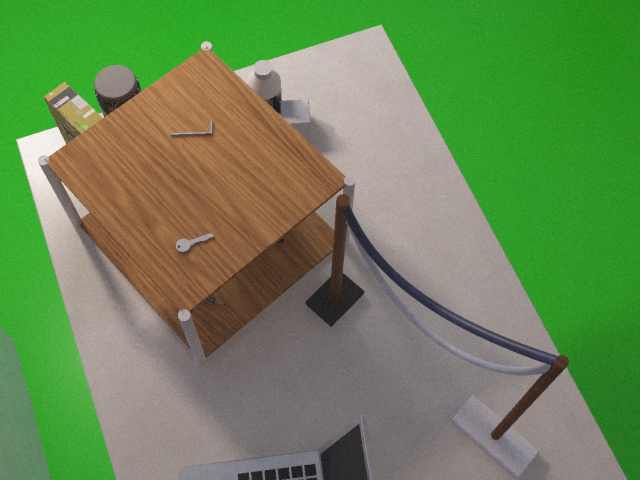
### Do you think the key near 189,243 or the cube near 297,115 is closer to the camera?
The key

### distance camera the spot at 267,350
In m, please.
1.31 m

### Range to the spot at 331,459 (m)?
1.18 m

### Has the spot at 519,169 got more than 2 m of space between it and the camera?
Yes

